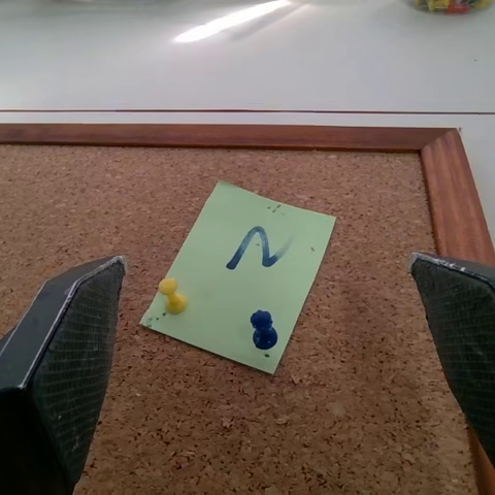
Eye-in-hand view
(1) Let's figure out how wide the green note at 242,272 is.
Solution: approx. 52mm
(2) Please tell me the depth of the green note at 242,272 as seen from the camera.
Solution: approx. 152mm
